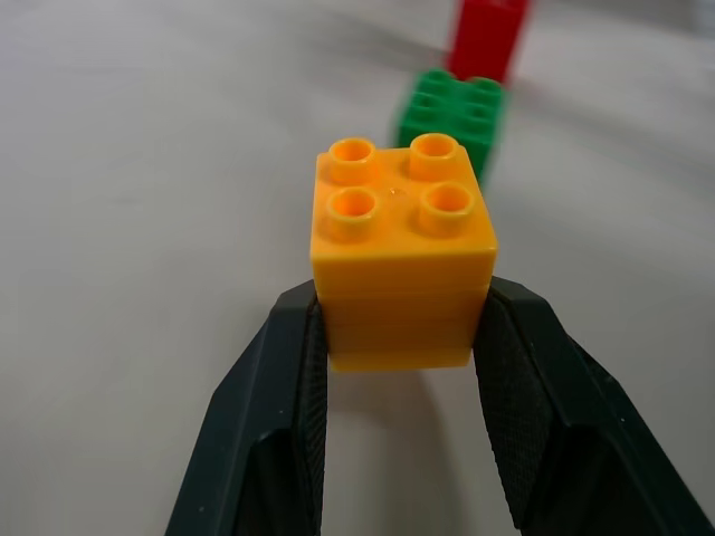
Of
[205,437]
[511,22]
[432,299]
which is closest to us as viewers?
[205,437]

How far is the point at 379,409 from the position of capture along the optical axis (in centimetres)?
10.2

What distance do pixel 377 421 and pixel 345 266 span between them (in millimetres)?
43

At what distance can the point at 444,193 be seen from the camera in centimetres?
8.3

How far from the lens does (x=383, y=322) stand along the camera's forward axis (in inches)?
3.51

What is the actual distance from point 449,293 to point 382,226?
0.70 inches

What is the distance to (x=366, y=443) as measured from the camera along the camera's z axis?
0.324ft

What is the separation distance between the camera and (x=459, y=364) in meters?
0.103

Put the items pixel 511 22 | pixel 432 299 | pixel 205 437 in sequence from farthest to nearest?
pixel 511 22
pixel 432 299
pixel 205 437

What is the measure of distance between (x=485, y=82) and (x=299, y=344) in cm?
11.7

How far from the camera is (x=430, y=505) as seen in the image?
0.313 feet

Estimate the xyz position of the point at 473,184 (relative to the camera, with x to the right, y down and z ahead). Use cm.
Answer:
(2.3, -1.7, 8.7)

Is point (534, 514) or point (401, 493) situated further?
point (401, 493)

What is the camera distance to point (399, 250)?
0.253ft

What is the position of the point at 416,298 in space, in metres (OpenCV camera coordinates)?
(0.011, 0.006, 0.084)

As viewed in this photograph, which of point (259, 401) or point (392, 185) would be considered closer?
point (259, 401)

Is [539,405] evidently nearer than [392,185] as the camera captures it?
Yes

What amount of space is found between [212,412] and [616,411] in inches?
2.25

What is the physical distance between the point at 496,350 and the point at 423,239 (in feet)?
0.080

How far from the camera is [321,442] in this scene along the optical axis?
0.075 metres

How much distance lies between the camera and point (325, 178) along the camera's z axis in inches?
3.64

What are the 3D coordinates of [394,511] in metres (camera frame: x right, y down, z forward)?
(0.008, 0.052, 0.094)

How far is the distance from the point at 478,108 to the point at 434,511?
0.114m
